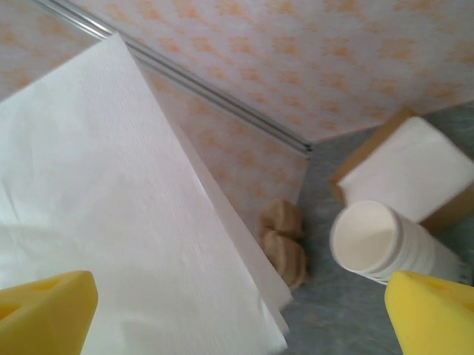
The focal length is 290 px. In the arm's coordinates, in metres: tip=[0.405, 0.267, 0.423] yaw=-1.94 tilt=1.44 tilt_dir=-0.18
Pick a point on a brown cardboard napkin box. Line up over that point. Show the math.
Brown cardboard napkin box: at (460, 207)
Where the gripper would land: right of the image
Gap right in the image ≈ 0.001 m
Gap up in the image ≈ 0.232 m
Image right, in the arm's axes = (cos(yaw), sin(yaw)) = (cos(-1.94), sin(-1.94)) = (-0.361, -0.933)
Image up, in the arm's axes = (-sin(yaw), cos(yaw)) = (0.933, -0.361)
Move = gap right * image right + gap up * image up = 0.001 * (-0.361, -0.933) + 0.232 * (0.933, -0.361) = (0.216, -0.085) m
New position = tip + move = (0.405, 0.267) + (0.216, -0.085) = (0.621, 0.182) m
Length of the move = sqrt(0.216^2 + (-0.085)^2) = 0.232 m
Already lined up (within 0.02 m)? 0.232 >= 0.02, so no
